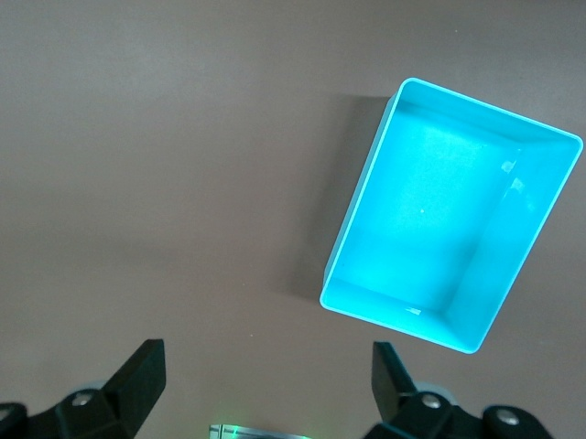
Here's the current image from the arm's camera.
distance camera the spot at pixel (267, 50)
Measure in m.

about 0.518 m

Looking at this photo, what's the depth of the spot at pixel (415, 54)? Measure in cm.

about 51.2 cm

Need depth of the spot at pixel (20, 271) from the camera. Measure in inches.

about 24.1 in

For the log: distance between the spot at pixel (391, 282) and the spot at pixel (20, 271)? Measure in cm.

about 64.1 cm

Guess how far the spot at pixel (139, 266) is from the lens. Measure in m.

about 0.604 m

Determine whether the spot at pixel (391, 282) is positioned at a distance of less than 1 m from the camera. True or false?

true

